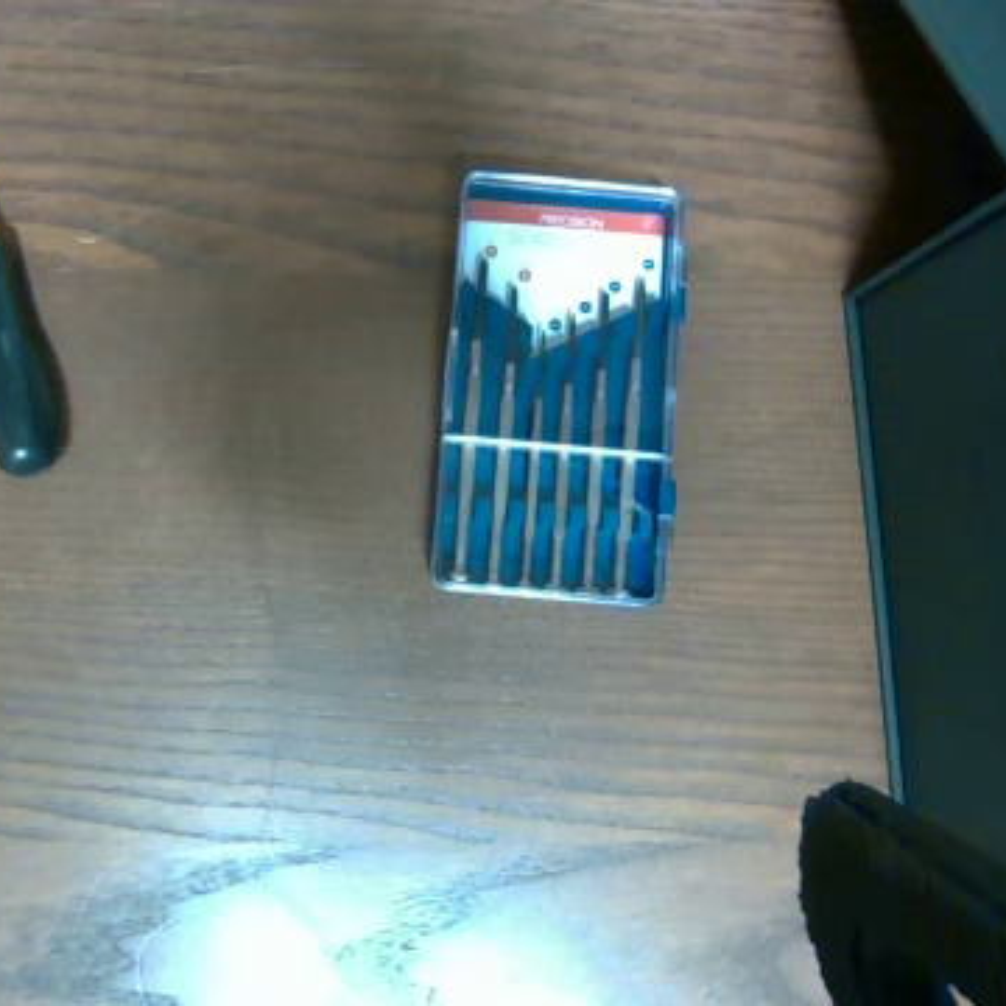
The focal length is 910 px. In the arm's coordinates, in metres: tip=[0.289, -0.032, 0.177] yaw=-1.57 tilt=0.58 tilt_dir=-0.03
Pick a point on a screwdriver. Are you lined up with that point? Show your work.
Screwdriver: at (12, 361)
Going straight down, the gripper lands at: (353, 689)
Error right in the image ≈ -0.105 m
Error up in the image ≈ 0.098 m
Image right, in the arm's axes = (cos(yaw), sin(yaw)) = (cos(-1.57), sin(-1.57)) = (0.001, -1.000)
Image up, in the arm's axes = (-sin(yaw), cos(yaw)) = (1.000, 0.001)
Move = error right * image right + error up * image up = -0.105 * (0.001, -1.000) + 0.098 * (1.000, 0.001) = (0.098, 0.105) m
Goal = tip + move = (0.289, -0.032) + (0.098, 0.105) = (0.387, 0.073) m
Distance to move = sqrt(0.098^2 + 0.105^2) = 0.144 m
Lined up (within 0.02 m)? 0.144 >= 0.02, so no
